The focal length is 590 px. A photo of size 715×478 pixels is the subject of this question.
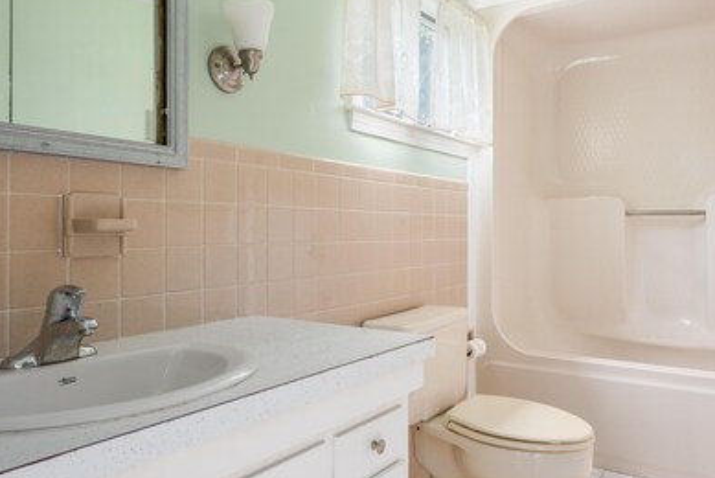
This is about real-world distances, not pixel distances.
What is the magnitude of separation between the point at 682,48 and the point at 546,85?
27.3 inches

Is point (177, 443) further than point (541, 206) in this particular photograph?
No

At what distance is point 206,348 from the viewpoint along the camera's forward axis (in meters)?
1.12

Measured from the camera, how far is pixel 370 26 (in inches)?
73.7

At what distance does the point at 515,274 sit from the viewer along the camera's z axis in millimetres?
2958

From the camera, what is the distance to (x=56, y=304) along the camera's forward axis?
3.31 feet

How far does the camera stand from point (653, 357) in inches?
115

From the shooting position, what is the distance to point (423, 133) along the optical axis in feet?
7.56

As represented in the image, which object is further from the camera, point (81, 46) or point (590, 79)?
point (590, 79)

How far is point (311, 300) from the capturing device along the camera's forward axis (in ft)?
5.82

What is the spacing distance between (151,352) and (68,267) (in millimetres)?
246

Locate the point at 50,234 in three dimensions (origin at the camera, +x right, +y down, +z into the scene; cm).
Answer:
(-58, -1, 116)

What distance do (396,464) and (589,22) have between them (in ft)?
8.24

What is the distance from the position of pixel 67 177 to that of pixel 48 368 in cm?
38

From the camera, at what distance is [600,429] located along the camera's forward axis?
246 cm

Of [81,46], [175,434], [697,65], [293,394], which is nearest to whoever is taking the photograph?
[175,434]

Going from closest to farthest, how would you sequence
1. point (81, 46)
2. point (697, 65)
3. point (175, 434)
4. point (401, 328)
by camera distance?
point (175, 434) → point (81, 46) → point (401, 328) → point (697, 65)

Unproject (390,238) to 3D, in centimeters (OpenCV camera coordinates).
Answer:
(12, -1, 213)

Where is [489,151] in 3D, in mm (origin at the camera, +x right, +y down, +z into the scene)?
(630, -416, 2724)

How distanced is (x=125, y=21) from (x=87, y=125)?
0.26 m

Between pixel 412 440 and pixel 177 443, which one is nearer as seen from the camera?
pixel 177 443

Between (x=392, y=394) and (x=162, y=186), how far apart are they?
686 millimetres

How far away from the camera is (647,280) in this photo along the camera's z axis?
2.98 metres
